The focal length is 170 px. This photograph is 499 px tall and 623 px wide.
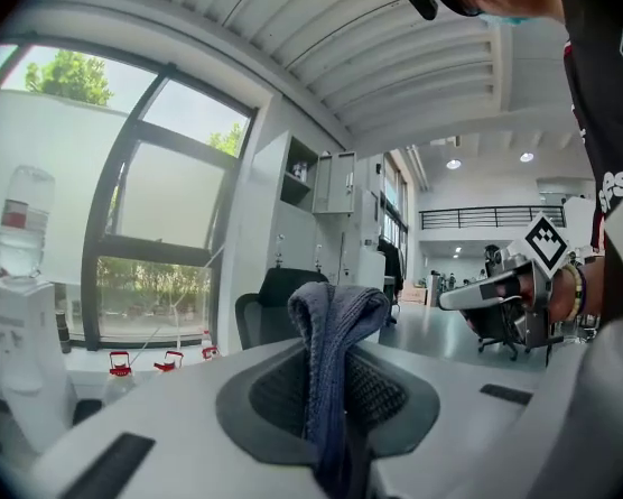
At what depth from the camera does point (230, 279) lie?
3.726ft

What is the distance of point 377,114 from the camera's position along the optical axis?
174.6 cm

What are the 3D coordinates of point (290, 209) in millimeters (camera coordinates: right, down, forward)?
(-116, -224, 931)

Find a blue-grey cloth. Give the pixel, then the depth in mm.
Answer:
(327, 348), 85 mm

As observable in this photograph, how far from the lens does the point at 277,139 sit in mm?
1002

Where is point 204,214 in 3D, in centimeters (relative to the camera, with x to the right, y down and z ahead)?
(-91.8, -30.0, 133.5)

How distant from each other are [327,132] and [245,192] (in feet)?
4.884

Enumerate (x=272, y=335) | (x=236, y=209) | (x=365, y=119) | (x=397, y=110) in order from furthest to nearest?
1. (x=365, y=119)
2. (x=397, y=110)
3. (x=236, y=209)
4. (x=272, y=335)

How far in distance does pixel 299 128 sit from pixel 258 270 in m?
1.621

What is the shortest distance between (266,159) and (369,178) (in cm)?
232.0

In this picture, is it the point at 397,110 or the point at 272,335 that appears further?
the point at 397,110

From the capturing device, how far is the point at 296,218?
0.963m

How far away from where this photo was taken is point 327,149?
1.975 m

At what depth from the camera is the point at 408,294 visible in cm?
499.3

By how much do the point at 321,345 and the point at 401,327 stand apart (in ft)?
10.357

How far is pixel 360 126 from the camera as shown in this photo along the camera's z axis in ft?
6.515

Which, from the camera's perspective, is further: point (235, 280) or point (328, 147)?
point (328, 147)

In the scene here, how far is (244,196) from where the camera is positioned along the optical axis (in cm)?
117.3
